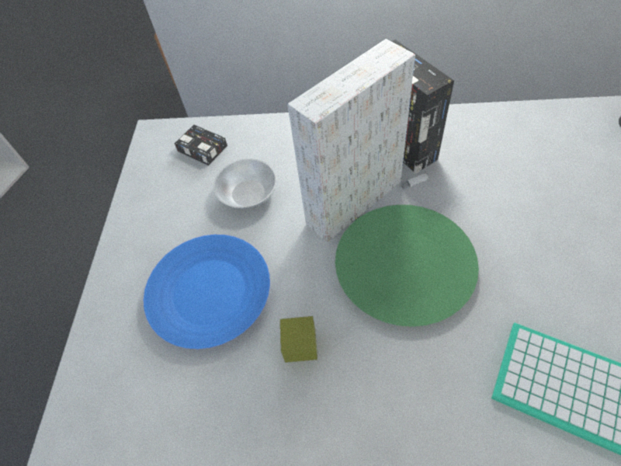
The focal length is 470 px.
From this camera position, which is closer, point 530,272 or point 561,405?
point 561,405

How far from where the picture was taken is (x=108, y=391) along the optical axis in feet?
2.498

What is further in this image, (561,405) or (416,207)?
(416,207)

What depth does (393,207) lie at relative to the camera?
35.46 inches

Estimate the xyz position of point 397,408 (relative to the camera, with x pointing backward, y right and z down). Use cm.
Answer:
(-71.1, 13.1, 26.4)

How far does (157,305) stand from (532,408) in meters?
0.618

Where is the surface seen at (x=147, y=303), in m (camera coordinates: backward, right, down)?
(-0.826, -0.284, 0.123)

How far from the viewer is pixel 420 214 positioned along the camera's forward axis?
89.0 cm

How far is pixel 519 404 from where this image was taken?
68.7cm

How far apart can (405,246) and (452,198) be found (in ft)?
0.494

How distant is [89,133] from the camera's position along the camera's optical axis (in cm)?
234.9

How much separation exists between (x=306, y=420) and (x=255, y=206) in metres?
0.405

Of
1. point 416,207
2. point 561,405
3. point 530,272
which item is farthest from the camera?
point 416,207

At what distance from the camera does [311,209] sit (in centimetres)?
84.4

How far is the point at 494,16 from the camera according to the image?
1.225 m

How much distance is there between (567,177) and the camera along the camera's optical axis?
36.54 inches

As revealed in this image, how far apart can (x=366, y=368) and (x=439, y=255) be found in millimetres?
247

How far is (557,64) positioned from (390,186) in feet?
2.557

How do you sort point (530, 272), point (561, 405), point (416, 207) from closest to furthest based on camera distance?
point (561, 405)
point (530, 272)
point (416, 207)

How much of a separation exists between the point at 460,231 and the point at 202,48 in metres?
0.897

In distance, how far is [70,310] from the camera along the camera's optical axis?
1.793m

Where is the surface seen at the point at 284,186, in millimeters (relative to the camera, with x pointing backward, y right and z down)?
(-975, -54, -97)
